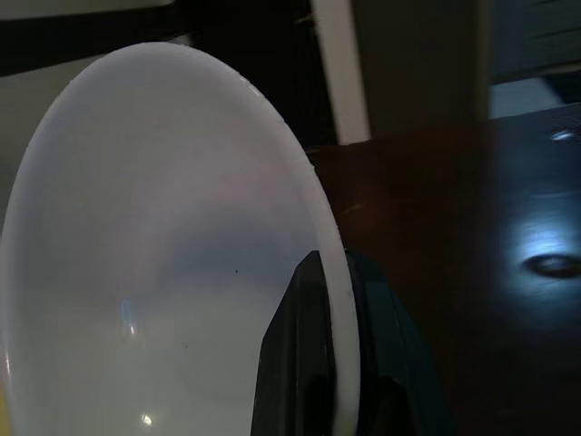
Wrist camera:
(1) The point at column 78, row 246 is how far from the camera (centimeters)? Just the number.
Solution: 14.2
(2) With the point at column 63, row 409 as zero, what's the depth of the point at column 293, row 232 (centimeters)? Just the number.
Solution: -2.4
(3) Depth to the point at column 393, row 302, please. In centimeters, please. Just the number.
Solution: 7.5
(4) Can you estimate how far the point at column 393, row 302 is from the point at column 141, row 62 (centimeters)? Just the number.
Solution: 8.5
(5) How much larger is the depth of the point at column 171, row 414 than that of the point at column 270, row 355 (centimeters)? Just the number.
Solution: 6.2
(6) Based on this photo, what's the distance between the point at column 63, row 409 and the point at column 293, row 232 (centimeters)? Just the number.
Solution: 10.9
